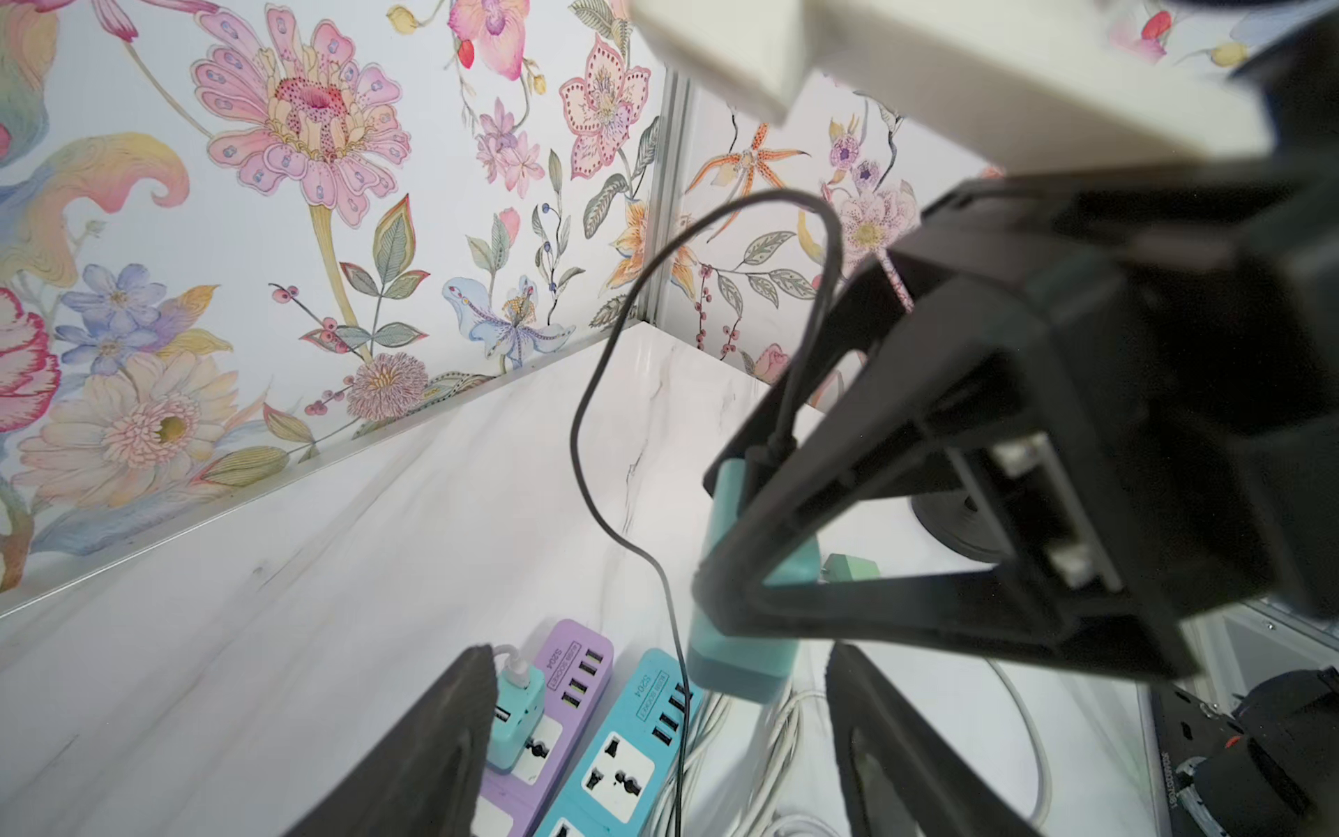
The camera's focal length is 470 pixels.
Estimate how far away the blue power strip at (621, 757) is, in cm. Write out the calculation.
True span ≈ 4.9 cm
Edges: (592, 740), (664, 783)
Span in the image = √((664 − 592)² + (783 − 740)²) = 84 px
Distance from the camera = focal length × true span ÷ span in the image = 470 × 4.9 ÷ 84 = 27.4 cm
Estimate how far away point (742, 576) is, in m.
0.085
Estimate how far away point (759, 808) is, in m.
0.297
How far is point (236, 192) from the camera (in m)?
0.367
